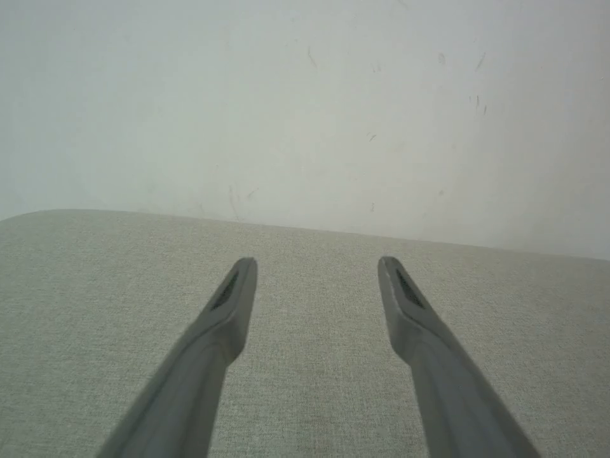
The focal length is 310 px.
Input: camera to point (51, 36) distance pls
[cm] Just the number.
Output: 47.1
Input: Measured from the camera, is point (443, 223) farther than point (269, 306)?
Output: yes
Input: Which is the far one, point (295, 235) or point (72, 403)?
Output: point (295, 235)
